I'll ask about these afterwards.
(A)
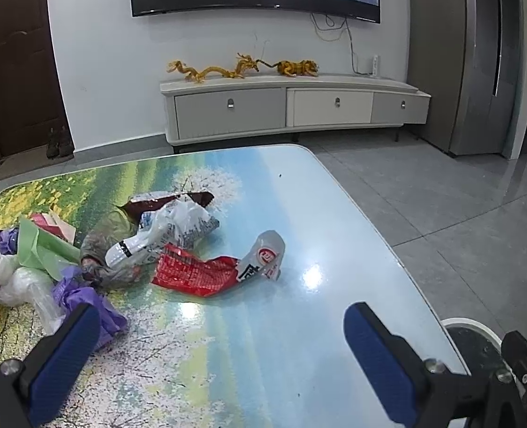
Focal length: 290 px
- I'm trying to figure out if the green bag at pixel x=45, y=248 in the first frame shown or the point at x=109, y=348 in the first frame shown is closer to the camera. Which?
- The point at x=109, y=348 in the first frame shown is closer to the camera.
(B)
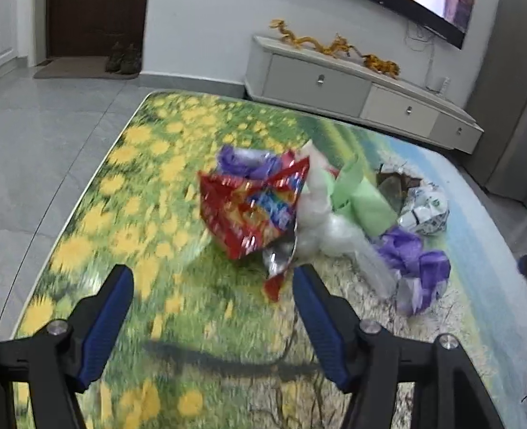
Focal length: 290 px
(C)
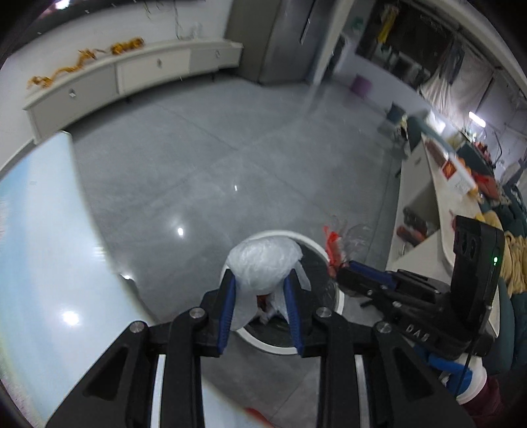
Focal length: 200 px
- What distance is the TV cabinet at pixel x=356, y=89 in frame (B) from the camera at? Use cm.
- Its depth is about 142.8 centimetres.
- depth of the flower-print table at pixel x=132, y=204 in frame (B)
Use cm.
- About 23.0 centimetres.
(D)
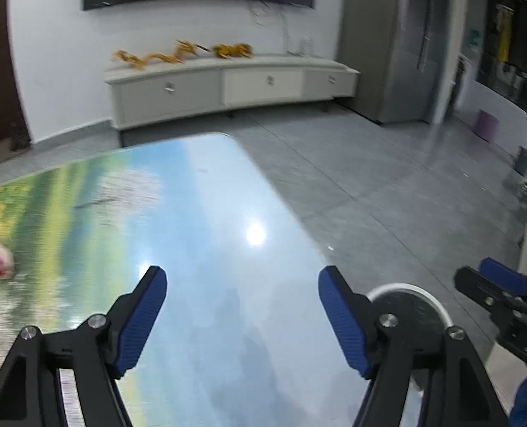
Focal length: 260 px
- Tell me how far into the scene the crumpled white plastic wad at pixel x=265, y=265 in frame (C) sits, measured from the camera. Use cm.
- Its depth is about 12.3 centimetres.
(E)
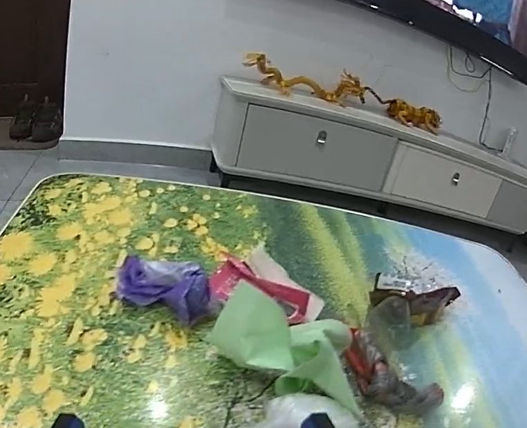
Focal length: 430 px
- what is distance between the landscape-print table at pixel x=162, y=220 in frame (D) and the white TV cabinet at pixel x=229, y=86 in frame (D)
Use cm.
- 133.0 centimetres
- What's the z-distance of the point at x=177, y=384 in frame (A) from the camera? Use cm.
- Somewhere near 17.0 centimetres.
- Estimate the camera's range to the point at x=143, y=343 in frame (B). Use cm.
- Somewhere near 15.3 centimetres.
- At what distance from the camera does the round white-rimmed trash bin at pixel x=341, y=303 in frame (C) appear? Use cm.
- 35.2 centimetres from the camera.
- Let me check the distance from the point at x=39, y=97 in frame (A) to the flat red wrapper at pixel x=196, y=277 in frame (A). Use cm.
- I'd say 239.1 centimetres.
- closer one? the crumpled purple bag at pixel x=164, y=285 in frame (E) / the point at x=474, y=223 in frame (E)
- Looks like the crumpled purple bag at pixel x=164, y=285 in frame (E).
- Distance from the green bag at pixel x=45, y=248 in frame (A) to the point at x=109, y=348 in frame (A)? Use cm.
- Looks like 11.5 centimetres.
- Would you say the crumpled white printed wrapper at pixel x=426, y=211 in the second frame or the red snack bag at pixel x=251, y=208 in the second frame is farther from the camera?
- The crumpled white printed wrapper lies farther out.
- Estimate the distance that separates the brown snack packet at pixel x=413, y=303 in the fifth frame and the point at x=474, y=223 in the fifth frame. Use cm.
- About 200.4 centimetres.
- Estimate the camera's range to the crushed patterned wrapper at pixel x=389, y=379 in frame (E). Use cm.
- 23.7 centimetres or so.
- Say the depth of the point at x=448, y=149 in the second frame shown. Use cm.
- Looks like 181.4 centimetres.
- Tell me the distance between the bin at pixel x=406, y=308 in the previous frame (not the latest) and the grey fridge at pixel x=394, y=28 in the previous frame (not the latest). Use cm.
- I'd say 188.4 centimetres.
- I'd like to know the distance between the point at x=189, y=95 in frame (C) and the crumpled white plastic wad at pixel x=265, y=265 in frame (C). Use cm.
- They're about 158.3 centimetres apart.
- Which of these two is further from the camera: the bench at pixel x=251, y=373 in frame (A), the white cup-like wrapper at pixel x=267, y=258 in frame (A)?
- The white cup-like wrapper is the more distant one.
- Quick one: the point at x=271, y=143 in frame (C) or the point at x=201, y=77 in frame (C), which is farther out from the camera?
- That's the point at x=201, y=77 in frame (C).
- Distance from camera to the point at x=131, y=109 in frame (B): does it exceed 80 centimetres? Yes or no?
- yes
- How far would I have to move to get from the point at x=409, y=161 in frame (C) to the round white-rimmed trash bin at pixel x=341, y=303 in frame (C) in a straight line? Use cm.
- I'd say 118.1 centimetres.
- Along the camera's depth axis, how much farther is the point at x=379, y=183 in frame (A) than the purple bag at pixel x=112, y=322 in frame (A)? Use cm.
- 119.7 centimetres more distance.
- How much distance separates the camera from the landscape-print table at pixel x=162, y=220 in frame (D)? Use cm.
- 27.5 centimetres from the camera.
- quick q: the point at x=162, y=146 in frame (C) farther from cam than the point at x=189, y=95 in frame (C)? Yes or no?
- no
